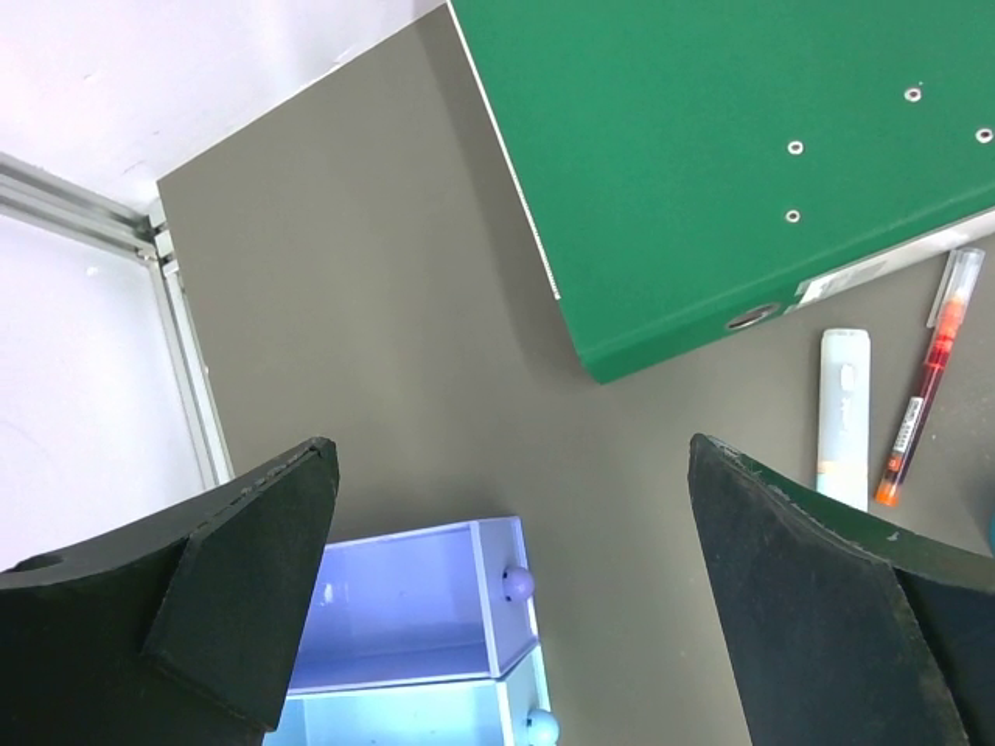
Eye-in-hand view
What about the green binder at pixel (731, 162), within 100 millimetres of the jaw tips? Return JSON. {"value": false}
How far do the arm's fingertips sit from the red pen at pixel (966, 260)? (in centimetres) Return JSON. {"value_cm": 30.5}
